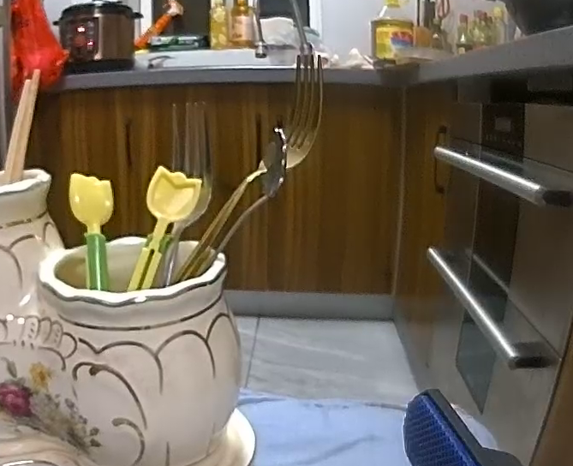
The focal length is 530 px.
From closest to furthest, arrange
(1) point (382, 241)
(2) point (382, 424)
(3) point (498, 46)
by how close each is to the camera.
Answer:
(2) point (382, 424) → (3) point (498, 46) → (1) point (382, 241)

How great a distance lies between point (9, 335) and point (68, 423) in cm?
4.5

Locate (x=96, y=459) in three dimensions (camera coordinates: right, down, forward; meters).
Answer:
(-0.079, 0.097, 0.199)

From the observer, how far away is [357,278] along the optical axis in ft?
5.409

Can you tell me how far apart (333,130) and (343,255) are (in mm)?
382

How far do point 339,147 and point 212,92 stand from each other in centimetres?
40.7

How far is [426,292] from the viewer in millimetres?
1256

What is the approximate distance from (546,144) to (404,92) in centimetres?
92.4

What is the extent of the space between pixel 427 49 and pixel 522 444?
4.923 feet

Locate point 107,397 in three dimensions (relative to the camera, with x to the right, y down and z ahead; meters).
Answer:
(-0.067, 0.062, 0.185)

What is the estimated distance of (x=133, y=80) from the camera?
58.91 inches

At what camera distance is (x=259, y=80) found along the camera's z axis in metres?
1.497

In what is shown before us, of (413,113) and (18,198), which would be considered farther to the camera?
(413,113)

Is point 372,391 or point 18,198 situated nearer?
point 18,198

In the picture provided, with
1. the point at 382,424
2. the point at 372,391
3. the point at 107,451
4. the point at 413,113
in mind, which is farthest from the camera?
the point at 413,113

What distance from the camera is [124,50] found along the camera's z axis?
167.0 cm

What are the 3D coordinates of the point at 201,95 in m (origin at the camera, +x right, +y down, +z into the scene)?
(-0.243, -0.409, 1.516)

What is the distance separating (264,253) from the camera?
5.369 feet

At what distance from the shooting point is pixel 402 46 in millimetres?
1822

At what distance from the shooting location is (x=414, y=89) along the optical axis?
138.2 centimetres

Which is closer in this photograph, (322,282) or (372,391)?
(372,391)

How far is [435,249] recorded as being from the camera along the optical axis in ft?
3.509

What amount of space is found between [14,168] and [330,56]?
1816mm
